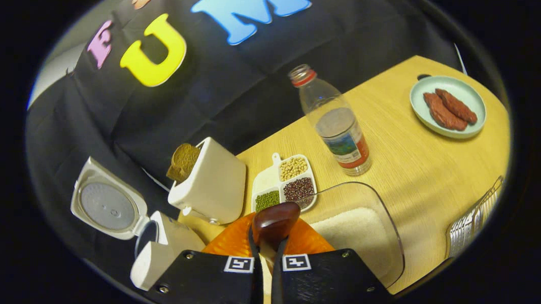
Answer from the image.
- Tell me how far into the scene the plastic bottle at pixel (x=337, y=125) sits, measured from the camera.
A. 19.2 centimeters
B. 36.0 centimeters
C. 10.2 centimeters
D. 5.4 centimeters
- A. 19.2 centimeters
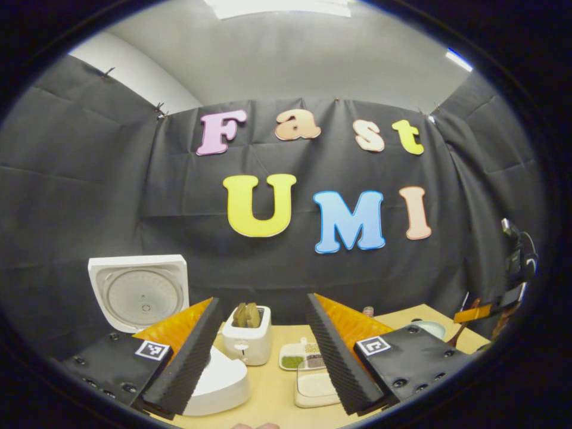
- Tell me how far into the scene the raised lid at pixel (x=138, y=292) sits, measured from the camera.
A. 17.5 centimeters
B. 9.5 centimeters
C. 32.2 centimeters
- C. 32.2 centimeters
